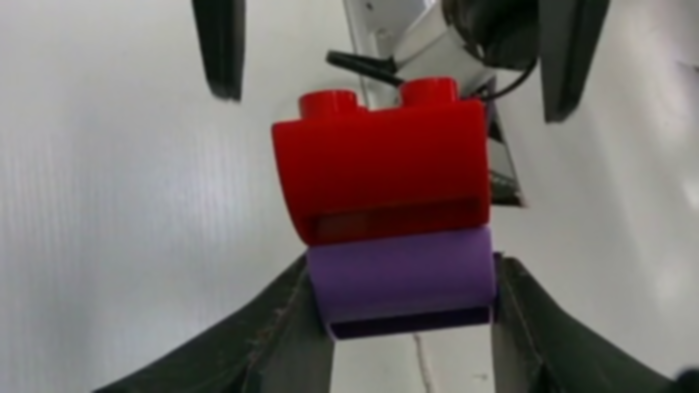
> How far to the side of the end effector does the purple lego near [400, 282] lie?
left: 0.1 centimetres
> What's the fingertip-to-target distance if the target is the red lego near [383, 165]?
4.9 centimetres
